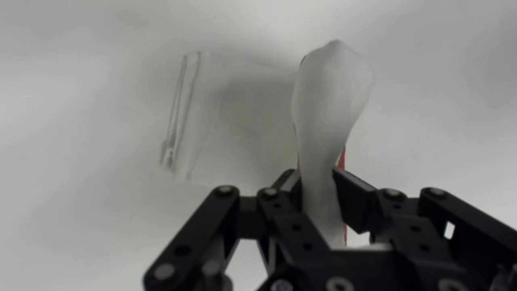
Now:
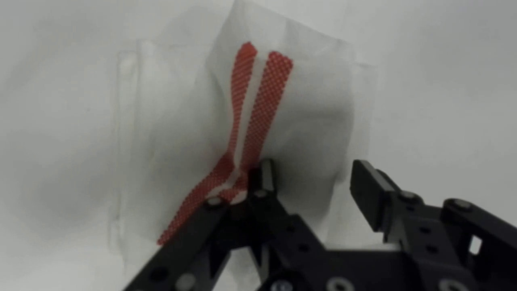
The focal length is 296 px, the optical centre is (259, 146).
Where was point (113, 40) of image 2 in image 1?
[186, 46]
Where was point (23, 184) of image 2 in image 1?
[116, 123]
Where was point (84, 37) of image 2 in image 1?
[169, 40]
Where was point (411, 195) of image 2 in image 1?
on the gripper
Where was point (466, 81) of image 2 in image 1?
[387, 106]
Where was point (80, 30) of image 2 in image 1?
[168, 36]
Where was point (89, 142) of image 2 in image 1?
[161, 105]
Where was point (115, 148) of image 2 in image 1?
[177, 110]
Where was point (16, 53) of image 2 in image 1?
[125, 42]
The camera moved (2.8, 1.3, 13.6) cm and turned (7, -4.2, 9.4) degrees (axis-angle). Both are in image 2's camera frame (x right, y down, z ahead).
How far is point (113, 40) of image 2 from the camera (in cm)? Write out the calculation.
Match in image 1: (186, 46)
Lens distortion: small
With the camera's turn undone = (186, 46) rotated by (-7, 4.2, -9.4) degrees = (199, 97)
Disparity in x = 199 - 113 = 86 px
Pixels from centre = 199 - 259 = -60 px
Depth = (focal length * move right - pixels from centre * move ahead) / disparity = (296 * 2.8 - (-60) * 13.6) / 86 = (828.8 - (-816)) / 86 = 1644.8 / 86 = 19.1 cm
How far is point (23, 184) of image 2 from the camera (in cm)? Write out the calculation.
Match in image 1: (116, 123)
Lens distortion: small
With the camera's turn undone = (116, 123) rotated by (-7, 4.2, -9.4) degrees = (143, 180)
Disparity in x = 143 - 23 = 120 px
Pixels from centre = 143 - 259 = -116 px
Depth = (focal length * move right - pixels from centre * move ahead) / disparity = (296 * 2.8 - (-116) * 13.6) / 120 = (828.8 - (-1577.6)) / 120 = 2406.4 / 120 = 20.1 cm
